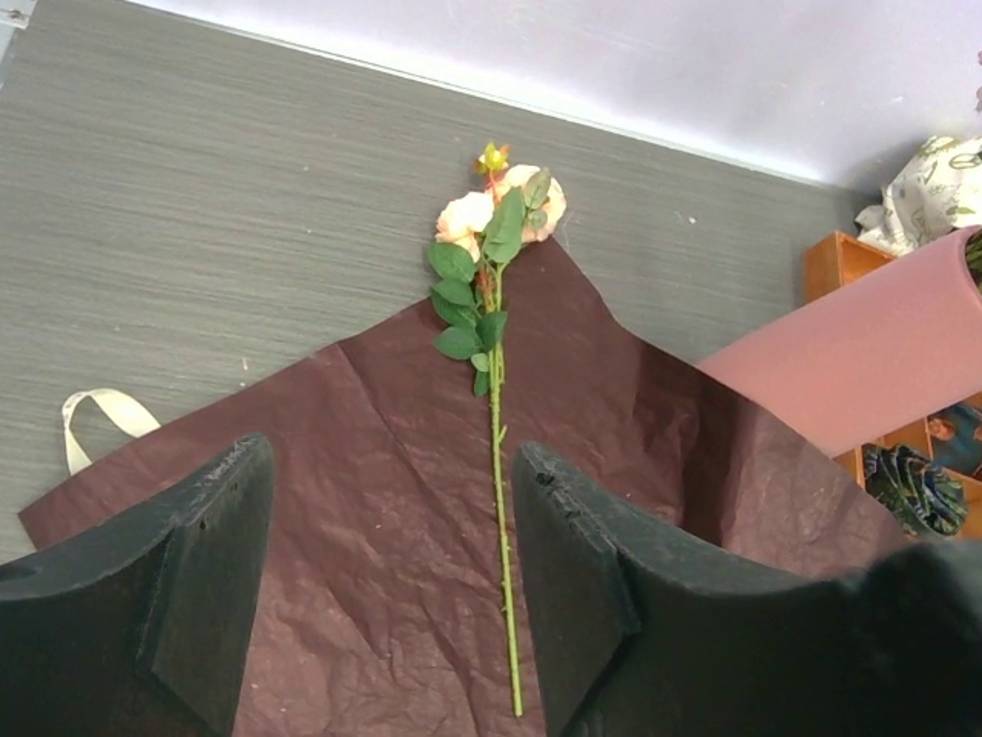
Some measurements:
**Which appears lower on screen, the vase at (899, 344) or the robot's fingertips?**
the robot's fingertips

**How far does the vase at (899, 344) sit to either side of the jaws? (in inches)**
right: 12.4

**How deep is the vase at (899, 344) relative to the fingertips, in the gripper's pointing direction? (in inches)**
7.6

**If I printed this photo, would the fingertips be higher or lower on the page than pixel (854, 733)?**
higher

